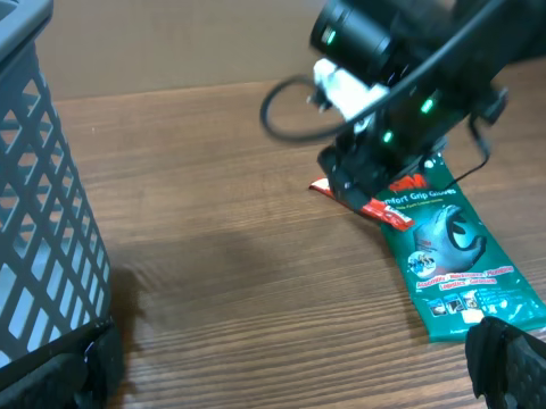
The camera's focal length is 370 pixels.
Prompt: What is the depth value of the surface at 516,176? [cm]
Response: around 51.6 cm

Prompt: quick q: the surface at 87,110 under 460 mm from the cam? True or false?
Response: false

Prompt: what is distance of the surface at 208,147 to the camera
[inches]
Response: around 23.1 in

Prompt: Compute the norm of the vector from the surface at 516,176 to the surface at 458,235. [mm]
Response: around 185 mm

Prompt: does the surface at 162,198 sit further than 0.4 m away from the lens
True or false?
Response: true

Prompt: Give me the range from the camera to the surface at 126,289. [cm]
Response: around 40.9 cm

